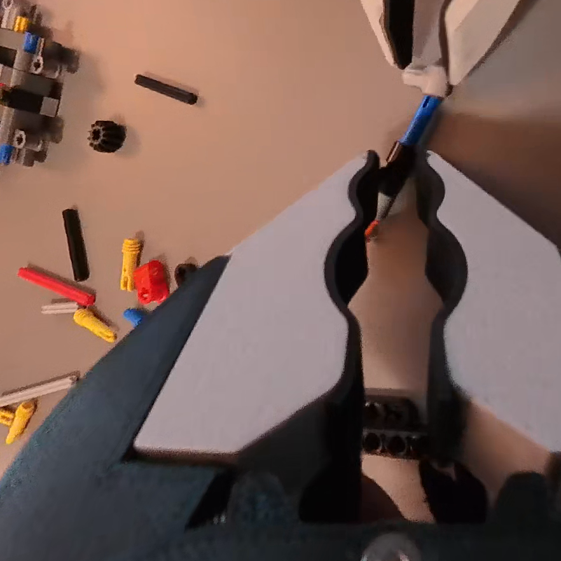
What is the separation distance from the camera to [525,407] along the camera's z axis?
65 mm

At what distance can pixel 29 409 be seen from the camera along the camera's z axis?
26.0 centimetres

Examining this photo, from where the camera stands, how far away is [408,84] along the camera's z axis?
0.477 ft

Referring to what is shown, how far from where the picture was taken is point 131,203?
222 millimetres

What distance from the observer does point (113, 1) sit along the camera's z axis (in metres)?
0.223

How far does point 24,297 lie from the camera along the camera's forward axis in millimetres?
266

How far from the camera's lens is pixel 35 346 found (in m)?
0.262

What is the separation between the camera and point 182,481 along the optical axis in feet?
0.223

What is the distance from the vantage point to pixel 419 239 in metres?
0.148
